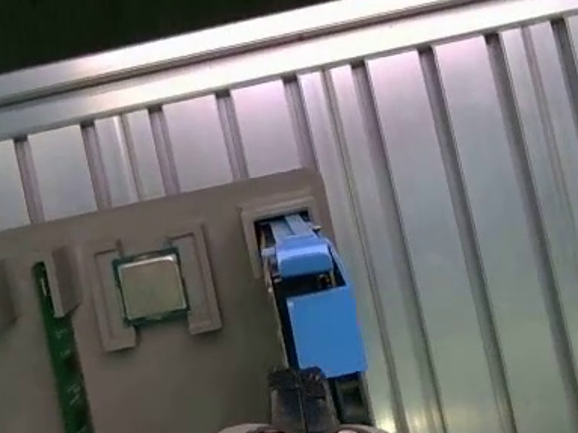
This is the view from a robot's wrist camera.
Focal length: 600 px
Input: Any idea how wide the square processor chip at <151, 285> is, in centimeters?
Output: ~3.5 cm
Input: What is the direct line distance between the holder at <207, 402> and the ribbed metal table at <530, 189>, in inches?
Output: ~8.6 in
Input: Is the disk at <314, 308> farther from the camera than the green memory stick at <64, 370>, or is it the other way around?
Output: The green memory stick
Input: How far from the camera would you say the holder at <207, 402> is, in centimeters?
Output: ~33.0 cm
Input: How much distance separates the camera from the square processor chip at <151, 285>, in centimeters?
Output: ~31.9 cm
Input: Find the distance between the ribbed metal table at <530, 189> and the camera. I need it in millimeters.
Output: ~341 mm
